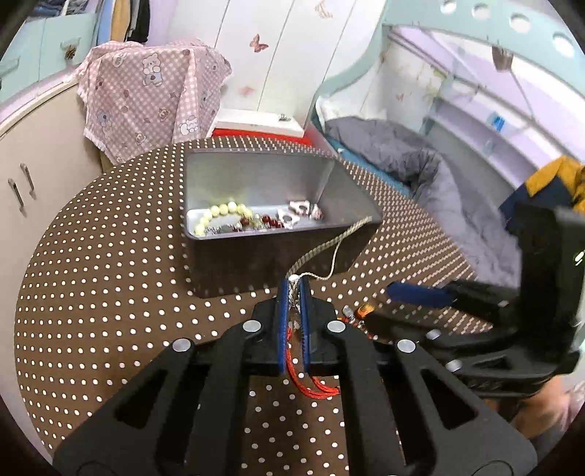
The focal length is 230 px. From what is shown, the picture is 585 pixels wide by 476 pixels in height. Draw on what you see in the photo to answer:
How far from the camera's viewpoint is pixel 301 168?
0.21m

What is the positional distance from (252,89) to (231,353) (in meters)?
1.60

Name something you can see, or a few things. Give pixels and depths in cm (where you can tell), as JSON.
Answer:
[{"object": "pink checked cloth", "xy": [153, 95], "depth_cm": 60.3}, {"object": "grey metal box", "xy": [343, 190], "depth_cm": 20.8}, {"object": "pearl bracelet", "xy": [219, 212]}, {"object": "beige cord necklace", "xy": [346, 234]}, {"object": "brown white-dotted tablecloth", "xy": [109, 293], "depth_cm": 12.2}]

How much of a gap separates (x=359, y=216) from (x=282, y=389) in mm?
148

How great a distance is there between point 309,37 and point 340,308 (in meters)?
1.61

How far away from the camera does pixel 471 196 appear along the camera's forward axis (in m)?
1.00

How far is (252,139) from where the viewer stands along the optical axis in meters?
0.35

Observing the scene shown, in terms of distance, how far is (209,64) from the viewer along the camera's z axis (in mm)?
840

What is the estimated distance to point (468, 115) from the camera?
1268 mm

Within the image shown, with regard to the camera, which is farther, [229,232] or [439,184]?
[439,184]

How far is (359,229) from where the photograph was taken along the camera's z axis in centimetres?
15.6

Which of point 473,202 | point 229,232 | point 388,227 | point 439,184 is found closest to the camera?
point 229,232

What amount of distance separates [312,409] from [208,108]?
123.7 cm

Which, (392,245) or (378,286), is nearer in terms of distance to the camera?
(378,286)

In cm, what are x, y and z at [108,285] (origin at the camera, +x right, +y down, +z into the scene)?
(-14.1, 4.5, 12.5)

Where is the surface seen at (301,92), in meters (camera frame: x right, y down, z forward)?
(0.055, -0.942, 1.406)

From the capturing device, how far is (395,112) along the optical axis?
63.61 inches

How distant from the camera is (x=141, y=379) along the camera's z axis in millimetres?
46
